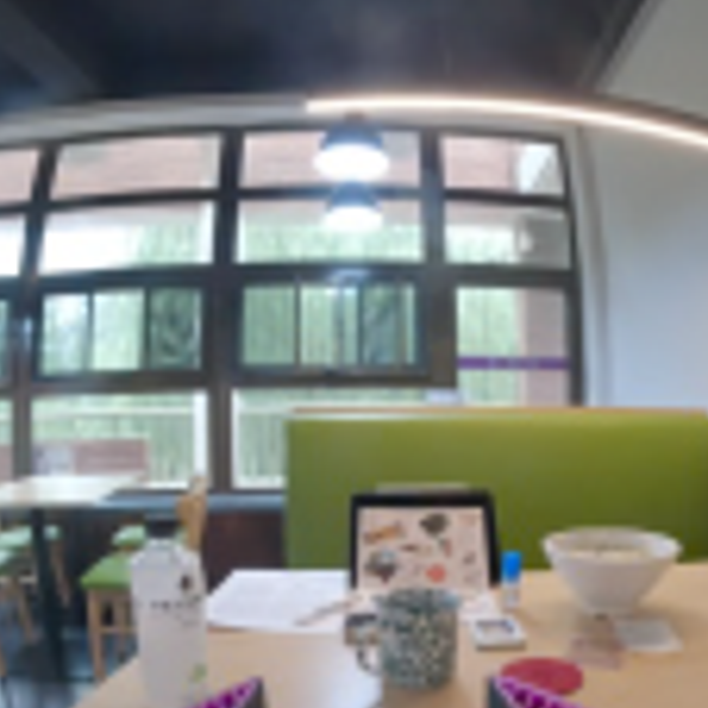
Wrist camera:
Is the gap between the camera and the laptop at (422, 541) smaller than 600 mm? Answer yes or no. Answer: No
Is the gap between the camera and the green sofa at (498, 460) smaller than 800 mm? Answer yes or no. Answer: No
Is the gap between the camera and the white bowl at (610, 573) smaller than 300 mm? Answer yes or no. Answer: No
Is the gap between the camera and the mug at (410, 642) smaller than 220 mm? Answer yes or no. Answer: No
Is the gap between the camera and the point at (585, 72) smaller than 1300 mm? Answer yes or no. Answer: No
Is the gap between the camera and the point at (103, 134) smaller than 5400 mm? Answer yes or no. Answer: Yes
